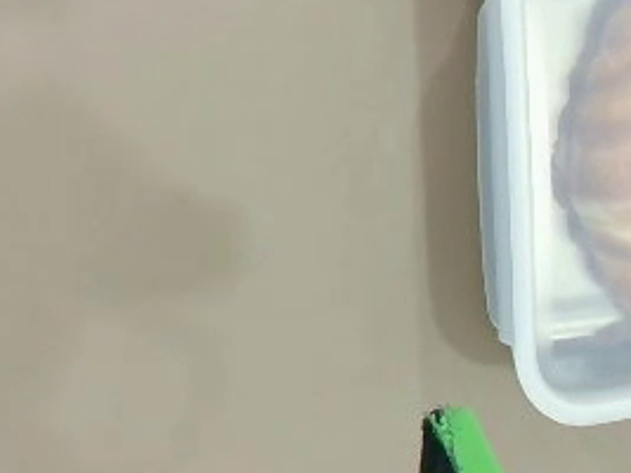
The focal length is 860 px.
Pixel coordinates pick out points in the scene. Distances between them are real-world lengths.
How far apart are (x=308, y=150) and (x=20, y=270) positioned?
0.419ft

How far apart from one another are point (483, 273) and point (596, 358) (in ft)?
0.22

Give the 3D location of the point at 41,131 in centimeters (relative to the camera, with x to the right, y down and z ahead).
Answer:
(-10.9, -4.2, 32.7)

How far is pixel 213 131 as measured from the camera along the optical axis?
33.5 cm

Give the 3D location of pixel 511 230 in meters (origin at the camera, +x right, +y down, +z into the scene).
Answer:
(0.076, -0.002, 0.325)

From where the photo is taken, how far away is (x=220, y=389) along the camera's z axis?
357 mm

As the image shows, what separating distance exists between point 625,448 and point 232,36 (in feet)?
0.85

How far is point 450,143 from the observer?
34.6cm

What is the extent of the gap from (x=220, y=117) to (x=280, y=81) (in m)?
0.03

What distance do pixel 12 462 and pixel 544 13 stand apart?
298 mm

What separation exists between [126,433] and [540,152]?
211 millimetres

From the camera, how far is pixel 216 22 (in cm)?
32.6

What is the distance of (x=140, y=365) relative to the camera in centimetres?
35.1

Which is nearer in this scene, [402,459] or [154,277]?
[154,277]

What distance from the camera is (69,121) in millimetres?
328

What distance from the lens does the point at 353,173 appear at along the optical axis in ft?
1.13

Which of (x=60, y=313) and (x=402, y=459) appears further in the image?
(x=402, y=459)

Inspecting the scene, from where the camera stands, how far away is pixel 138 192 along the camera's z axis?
0.34m

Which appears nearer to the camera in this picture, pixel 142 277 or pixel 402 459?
pixel 142 277

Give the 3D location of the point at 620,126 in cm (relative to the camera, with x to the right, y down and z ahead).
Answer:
(13.0, -4.6, 34.8)

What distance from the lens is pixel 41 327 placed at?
34.3cm
